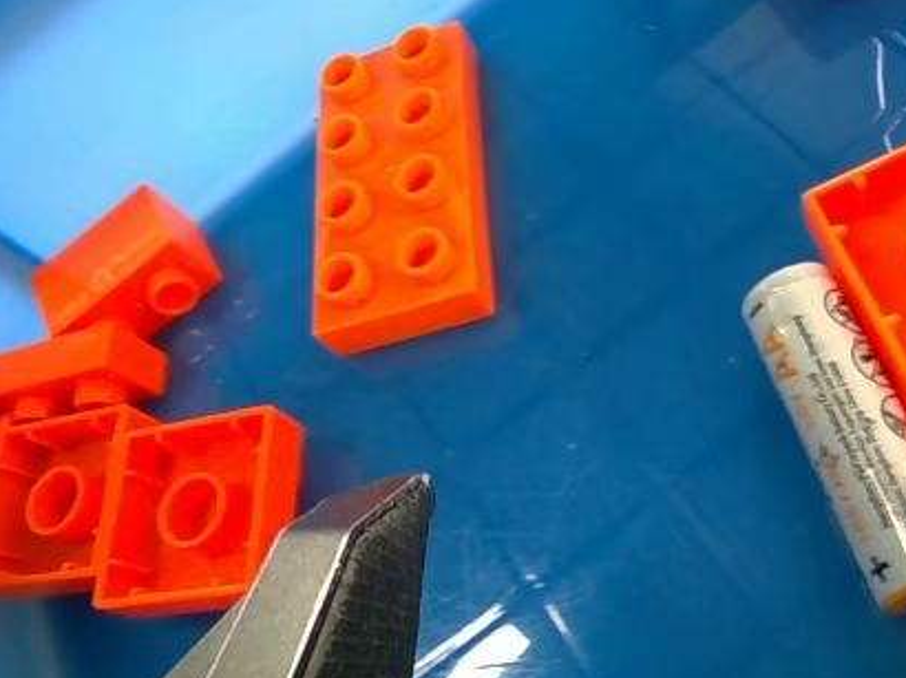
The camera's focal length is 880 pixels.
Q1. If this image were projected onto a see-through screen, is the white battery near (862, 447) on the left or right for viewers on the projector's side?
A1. Right.

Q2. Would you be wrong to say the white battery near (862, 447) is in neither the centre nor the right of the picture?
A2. Yes.

